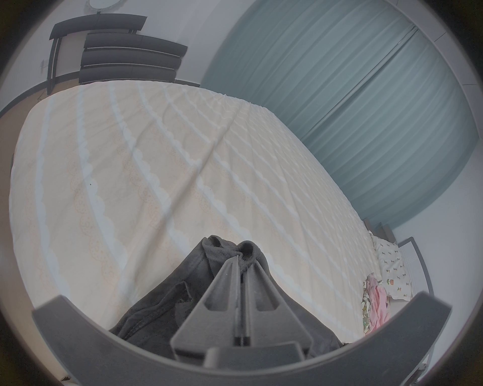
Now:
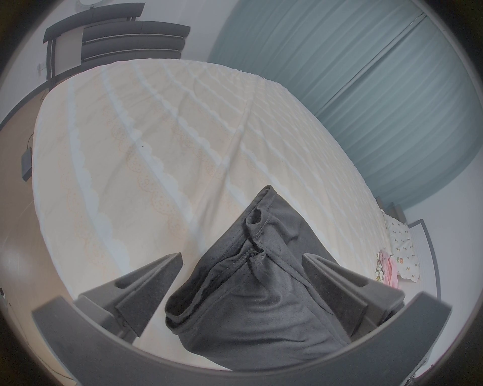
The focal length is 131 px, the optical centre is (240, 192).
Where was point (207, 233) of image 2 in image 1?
[138, 285]
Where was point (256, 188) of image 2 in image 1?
[205, 233]
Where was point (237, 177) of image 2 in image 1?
[184, 221]
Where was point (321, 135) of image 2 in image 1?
[305, 160]
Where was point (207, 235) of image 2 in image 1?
[137, 287]
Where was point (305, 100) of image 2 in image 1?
[291, 124]
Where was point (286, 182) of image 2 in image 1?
[248, 222]
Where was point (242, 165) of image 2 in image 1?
[194, 205]
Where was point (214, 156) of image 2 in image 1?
[161, 197]
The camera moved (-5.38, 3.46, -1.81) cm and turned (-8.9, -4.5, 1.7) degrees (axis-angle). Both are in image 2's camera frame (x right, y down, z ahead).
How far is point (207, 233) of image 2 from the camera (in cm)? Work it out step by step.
Match in image 1: (138, 285)
Lens distortion: too large to triangulate
Depth by eye ≈ 12.5 cm
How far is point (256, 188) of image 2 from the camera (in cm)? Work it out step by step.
Match in image 1: (205, 233)
Lens distortion: small
With the camera's turn undone = (205, 233) rotated by (8.9, 4.5, -1.7) degrees = (218, 212)
Disparity in x = 218 - 256 = -38 px
Pixels from centre = 218 - 240 = -22 px
Depth = (focal length × move right - pixels from centre × move ahead) / disparity = (131 × (-5.38) - (-22) × (-1.81)) / (-38) = (-704.78 - 39.82) / (-38) = -744.6 / (-38) = 19.6 cm
